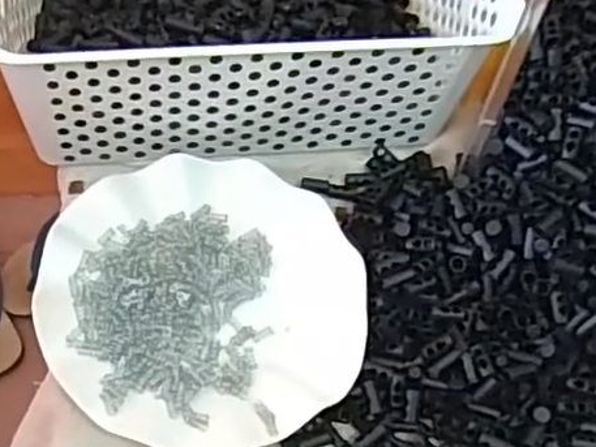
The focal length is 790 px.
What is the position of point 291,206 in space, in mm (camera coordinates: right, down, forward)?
(-6, -10, 491)

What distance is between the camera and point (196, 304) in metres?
0.453

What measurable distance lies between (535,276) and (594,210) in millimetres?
50

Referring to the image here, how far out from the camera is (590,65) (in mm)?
471

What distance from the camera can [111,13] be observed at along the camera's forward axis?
1.690 ft

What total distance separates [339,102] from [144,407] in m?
0.215

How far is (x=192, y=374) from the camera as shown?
1.415 feet

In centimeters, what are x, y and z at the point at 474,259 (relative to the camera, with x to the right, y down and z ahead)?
(9.8, 2.2, 46.3)

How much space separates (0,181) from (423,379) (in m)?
0.726

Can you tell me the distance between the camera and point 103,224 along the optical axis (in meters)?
0.464

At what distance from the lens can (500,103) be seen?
17.96 inches

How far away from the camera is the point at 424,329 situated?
45.2 centimetres

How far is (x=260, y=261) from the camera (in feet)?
1.564

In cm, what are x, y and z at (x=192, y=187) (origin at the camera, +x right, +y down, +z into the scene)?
(-6.8, -2.3, 49.4)

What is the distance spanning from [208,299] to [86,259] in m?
0.075

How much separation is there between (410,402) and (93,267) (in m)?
0.194

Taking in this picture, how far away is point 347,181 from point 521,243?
0.117 meters

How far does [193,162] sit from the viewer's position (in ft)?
1.638
